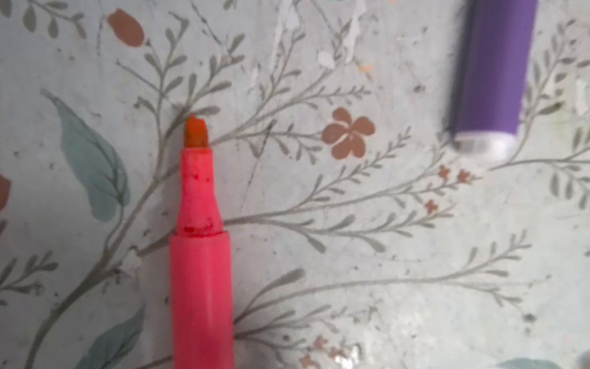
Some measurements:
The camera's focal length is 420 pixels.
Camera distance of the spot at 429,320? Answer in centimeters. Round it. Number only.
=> 13
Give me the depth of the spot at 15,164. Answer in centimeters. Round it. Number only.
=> 10
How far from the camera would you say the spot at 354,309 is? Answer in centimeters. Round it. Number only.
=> 12
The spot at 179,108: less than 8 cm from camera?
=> No.
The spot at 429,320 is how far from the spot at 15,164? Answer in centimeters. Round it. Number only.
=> 12
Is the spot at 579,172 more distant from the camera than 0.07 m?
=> Yes.
